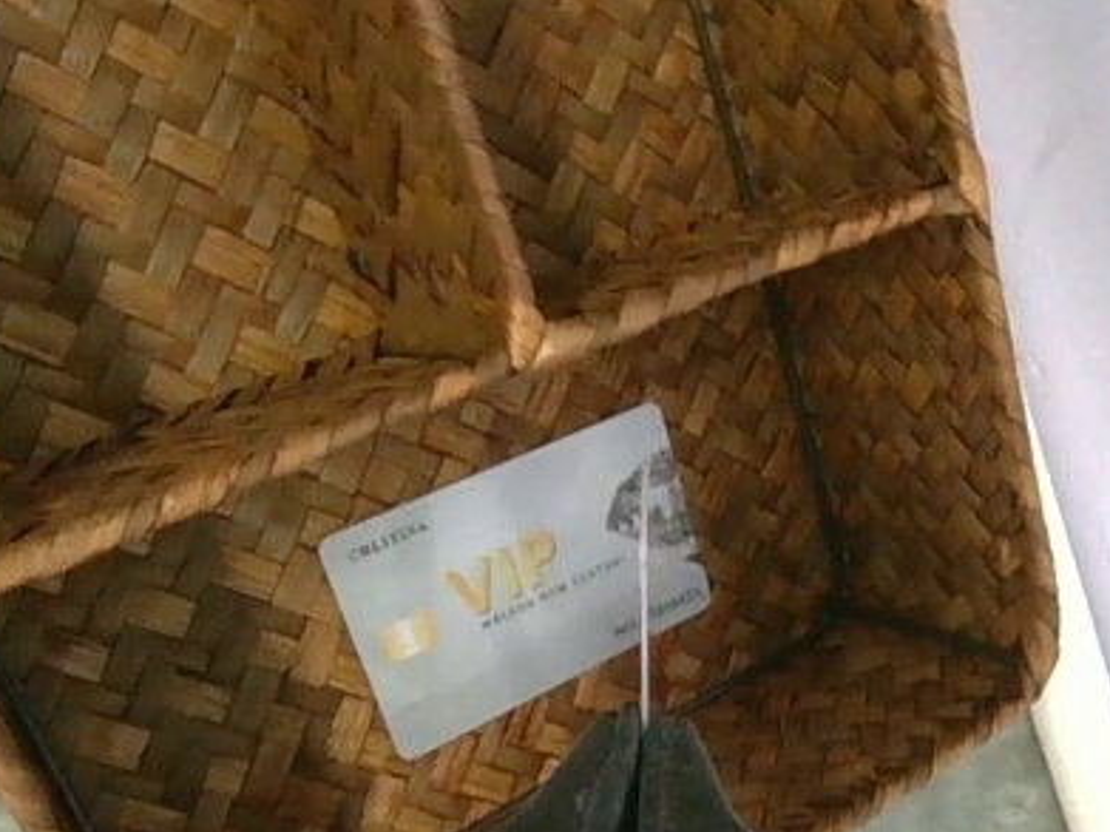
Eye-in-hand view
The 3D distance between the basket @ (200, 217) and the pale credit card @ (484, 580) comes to 0.092 meters.
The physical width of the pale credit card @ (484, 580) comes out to 0.053 meters.
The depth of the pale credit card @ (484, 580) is 0.272 meters.
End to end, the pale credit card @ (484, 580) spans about 0.084 meters.
